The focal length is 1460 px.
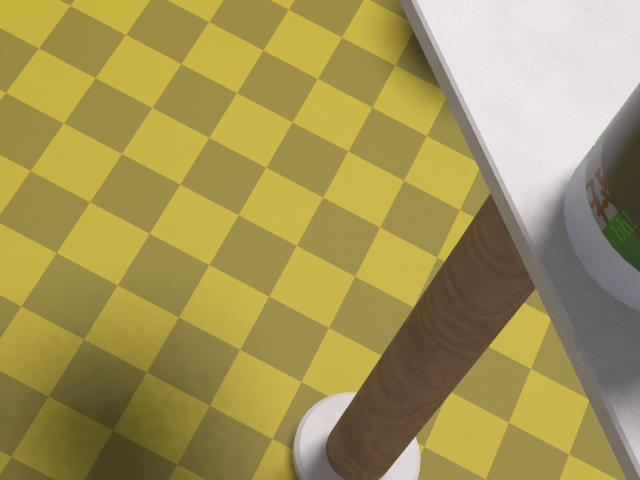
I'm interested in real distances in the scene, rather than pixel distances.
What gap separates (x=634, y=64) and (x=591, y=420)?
11.62 inches

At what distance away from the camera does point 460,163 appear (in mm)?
733

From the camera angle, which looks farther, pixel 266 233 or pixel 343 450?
pixel 266 233

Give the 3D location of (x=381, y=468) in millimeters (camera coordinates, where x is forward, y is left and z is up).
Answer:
(614, -26, -96)

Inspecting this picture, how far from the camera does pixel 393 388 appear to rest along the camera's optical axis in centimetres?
55.1

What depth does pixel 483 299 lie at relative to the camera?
47.8 cm

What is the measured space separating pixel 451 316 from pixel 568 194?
11.5cm

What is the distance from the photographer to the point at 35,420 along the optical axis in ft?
2.02

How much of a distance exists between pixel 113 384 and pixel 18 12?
0.20 meters

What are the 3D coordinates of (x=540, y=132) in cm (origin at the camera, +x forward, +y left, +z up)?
(40.0, -6.0, 2.9)

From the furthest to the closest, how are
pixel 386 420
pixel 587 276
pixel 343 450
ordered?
pixel 343 450 > pixel 386 420 > pixel 587 276

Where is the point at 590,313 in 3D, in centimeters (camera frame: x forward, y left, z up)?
(37.5, -7.0, -1.9)

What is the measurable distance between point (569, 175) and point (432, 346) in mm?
134

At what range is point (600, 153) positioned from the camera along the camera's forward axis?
0.37 m

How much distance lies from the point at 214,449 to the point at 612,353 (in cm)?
29.1

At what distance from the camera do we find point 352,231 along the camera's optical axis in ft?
2.29

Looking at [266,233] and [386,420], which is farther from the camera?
[266,233]

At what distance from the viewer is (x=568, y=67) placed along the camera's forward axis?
0.41 meters

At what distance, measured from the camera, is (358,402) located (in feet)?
1.92

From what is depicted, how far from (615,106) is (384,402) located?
7.51 inches

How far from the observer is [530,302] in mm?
703

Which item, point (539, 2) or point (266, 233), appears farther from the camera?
point (266, 233)

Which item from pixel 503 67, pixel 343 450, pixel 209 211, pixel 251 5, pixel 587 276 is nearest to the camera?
pixel 587 276
